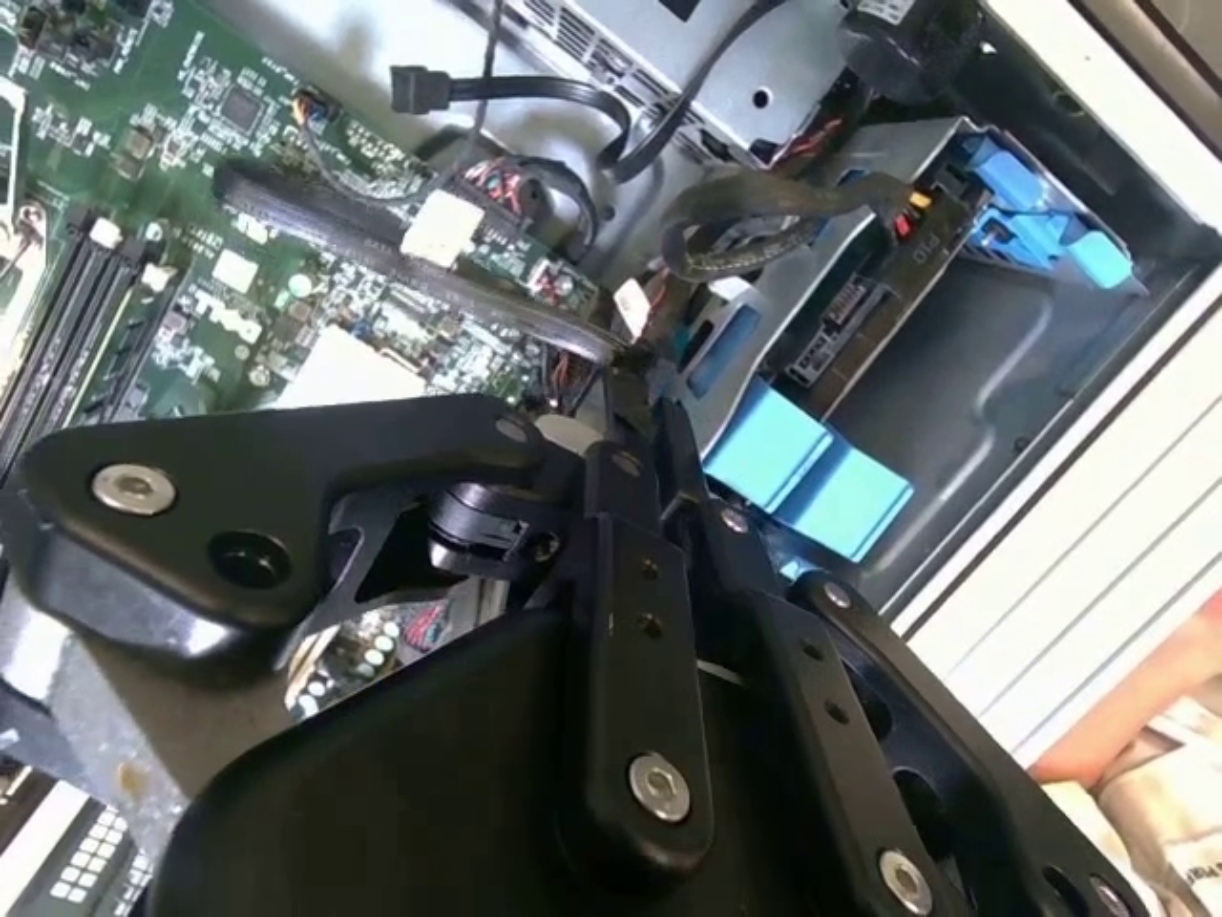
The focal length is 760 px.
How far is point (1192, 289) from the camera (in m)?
0.173
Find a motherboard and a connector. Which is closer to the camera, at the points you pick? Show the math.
Motherboard: pixel (155, 304), depth ≈ 28.0 cm
Connector: pixel (422, 90), depth ≈ 24.5 cm
Comparison: 24.5 < 28.0
Closer: connector
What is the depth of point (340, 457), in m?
0.087
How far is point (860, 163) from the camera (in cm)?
20.1
